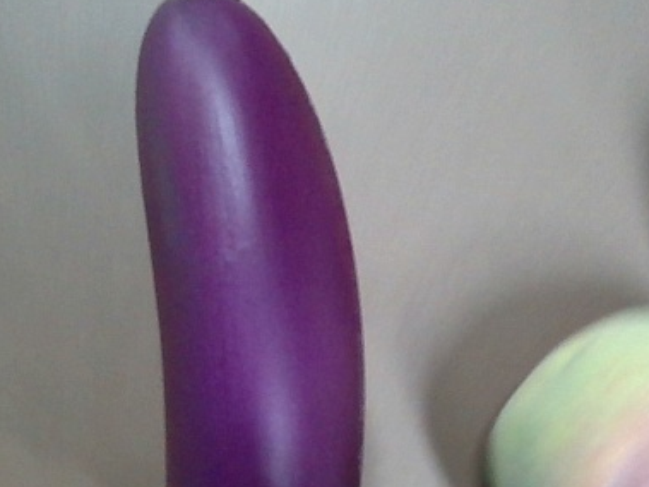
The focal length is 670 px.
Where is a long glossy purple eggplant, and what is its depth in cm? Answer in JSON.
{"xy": [250, 246], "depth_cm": 11.6}
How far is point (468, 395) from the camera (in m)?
0.17
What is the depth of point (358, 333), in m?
0.13
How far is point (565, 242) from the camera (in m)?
0.17
